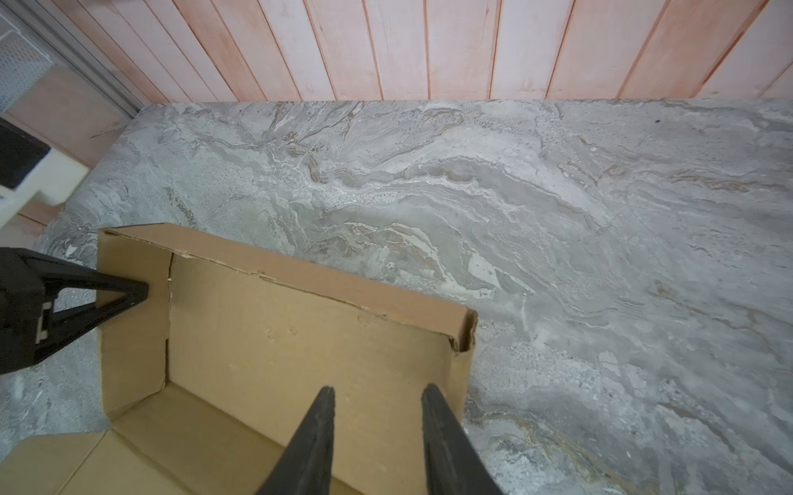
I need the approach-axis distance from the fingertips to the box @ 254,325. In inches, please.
About 4.7 in.
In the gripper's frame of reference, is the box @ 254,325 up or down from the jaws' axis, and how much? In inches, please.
Down: 3.0 in.
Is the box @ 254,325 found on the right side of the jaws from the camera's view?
No.
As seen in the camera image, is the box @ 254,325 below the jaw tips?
No.
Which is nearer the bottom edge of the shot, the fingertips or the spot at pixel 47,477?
The spot at pixel 47,477.
